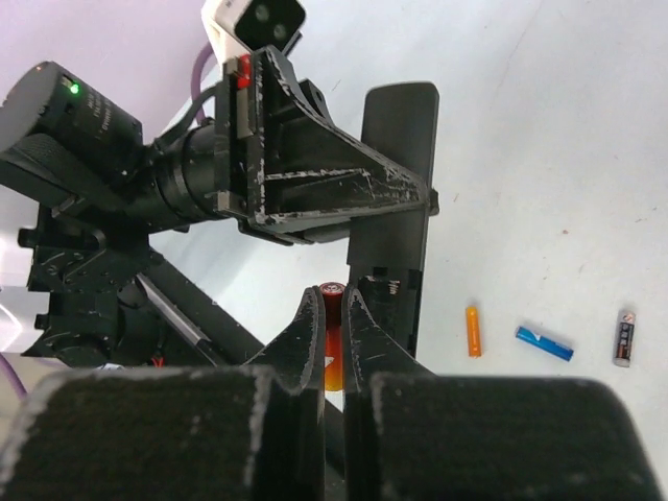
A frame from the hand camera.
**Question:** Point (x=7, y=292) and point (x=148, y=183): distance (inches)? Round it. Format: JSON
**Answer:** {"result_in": 7}

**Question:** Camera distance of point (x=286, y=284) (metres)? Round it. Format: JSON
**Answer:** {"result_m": 0.45}

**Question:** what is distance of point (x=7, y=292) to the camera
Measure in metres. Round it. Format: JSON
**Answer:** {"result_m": 0.31}

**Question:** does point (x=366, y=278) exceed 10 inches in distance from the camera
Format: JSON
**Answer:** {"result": false}

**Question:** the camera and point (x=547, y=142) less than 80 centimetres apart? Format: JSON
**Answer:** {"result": true}

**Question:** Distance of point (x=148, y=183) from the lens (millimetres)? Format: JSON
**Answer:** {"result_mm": 246}

